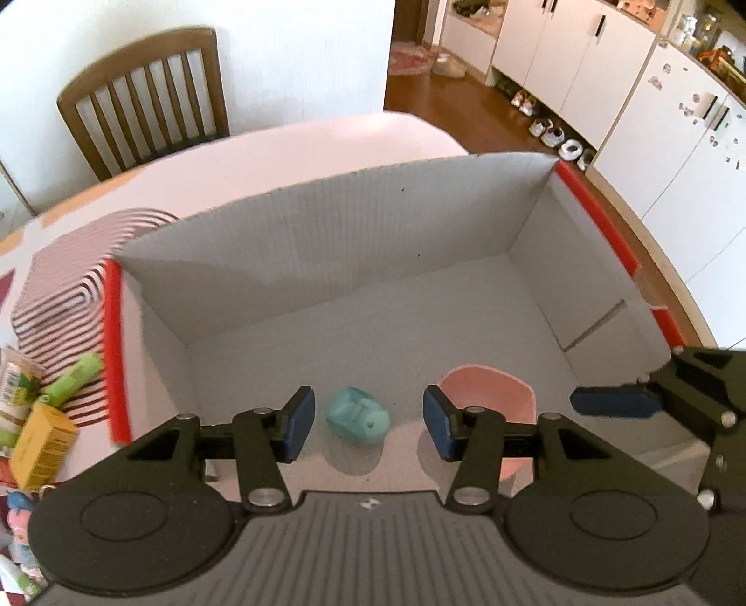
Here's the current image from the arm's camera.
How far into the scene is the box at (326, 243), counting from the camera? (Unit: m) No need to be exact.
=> 0.20 m from the camera.
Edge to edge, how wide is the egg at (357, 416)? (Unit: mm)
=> My estimate is 39 mm.
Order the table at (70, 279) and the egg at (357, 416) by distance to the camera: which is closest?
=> Should be the egg.
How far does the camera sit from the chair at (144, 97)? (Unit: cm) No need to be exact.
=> About 68 cm.
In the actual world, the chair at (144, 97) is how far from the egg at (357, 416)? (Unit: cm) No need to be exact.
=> My estimate is 102 cm.
